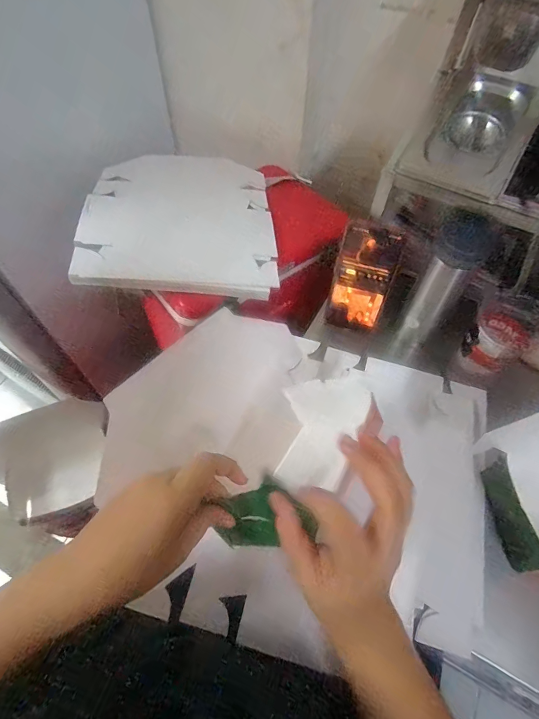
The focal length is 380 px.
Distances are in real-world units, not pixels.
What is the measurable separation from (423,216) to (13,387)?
1591 millimetres

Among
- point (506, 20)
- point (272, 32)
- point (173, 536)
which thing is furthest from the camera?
point (272, 32)

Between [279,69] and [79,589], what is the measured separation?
794mm

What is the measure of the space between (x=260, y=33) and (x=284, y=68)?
6.3 cm

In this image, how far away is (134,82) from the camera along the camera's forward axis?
85.8 centimetres

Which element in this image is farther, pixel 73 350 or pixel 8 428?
pixel 73 350

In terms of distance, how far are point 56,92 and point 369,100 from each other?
1.994 feet

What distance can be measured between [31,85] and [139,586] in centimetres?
87.0

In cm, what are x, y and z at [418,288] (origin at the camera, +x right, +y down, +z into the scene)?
(19.6, -9.4, 50.4)

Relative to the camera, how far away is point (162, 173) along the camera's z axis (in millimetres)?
676

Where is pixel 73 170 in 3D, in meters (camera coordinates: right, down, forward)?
(-0.428, -0.414, 0.840)

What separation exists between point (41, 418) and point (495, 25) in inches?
36.79

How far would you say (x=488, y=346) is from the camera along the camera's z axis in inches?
19.23

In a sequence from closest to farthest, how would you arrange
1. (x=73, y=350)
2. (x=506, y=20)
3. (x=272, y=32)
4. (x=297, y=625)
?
(x=297, y=625) < (x=506, y=20) < (x=272, y=32) < (x=73, y=350)

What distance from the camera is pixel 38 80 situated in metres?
0.717

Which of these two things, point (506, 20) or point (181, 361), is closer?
point (181, 361)

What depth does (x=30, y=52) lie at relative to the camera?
27.06 inches

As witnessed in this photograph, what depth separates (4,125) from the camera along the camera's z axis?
68.9cm

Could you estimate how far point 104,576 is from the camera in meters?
0.273

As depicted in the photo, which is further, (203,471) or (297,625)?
(297,625)

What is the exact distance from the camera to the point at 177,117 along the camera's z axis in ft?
2.616

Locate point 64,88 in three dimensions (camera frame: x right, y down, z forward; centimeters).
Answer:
(-40.7, -53.9, 76.4)

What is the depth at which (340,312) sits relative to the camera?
564mm
